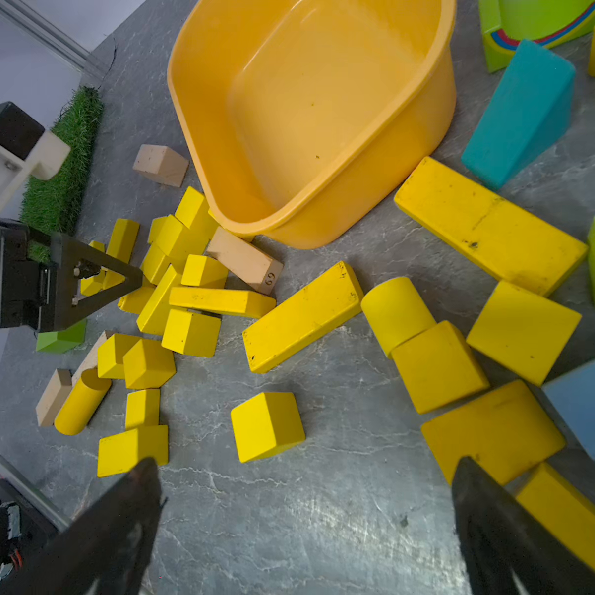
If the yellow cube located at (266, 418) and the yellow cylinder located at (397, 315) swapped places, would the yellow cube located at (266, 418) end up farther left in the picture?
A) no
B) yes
A

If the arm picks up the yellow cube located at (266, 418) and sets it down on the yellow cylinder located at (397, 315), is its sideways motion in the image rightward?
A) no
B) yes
B

